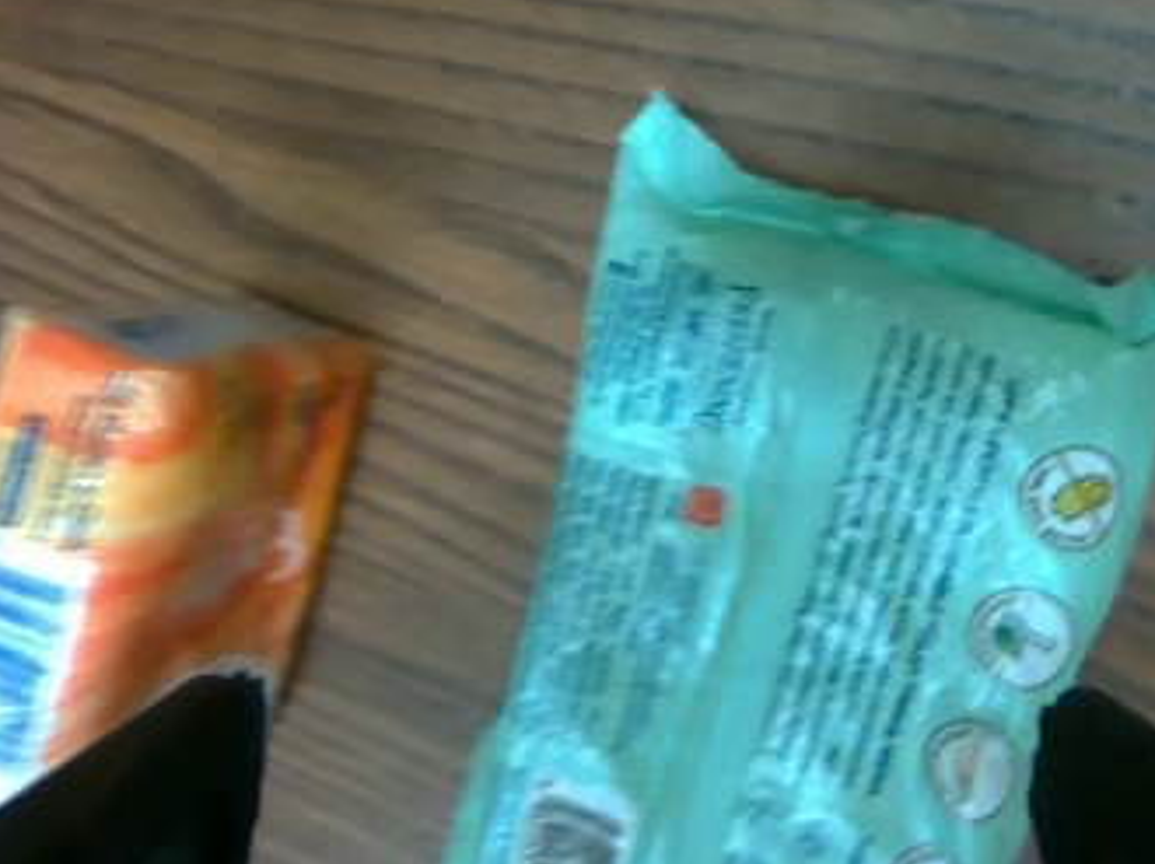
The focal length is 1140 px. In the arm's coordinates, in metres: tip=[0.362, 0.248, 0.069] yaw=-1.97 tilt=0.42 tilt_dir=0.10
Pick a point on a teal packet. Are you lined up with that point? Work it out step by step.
Teal packet: at (869, 414)
Going straight down, the gripper lands at: (743, 565)
Gap right in the picture ≈ 0.015 m
Gap up in the picture ≈ 0.021 m
Picture right, in the arm's axes = (cos(yaw), sin(yaw)) = (cos(-1.97), sin(-1.97)) = (-0.389, -0.921)
Picture up, in the arm's axes = (-sin(yaw), cos(yaw)) = (0.921, -0.389)
Move = gap right × picture right + gap up × picture up = 0.015 × (-0.389, -0.921) + 0.021 × (0.921, -0.389) = (0.014, -0.022) m
New position = tip + move = (0.362, 0.248) + (0.014, -0.022) = (0.376, 0.226) m
Length of the move = √(0.014² + (-0.022)²) = 0.026 m
Lined up (within 0.02 m)? 0.026 ≥ 0.02, so no
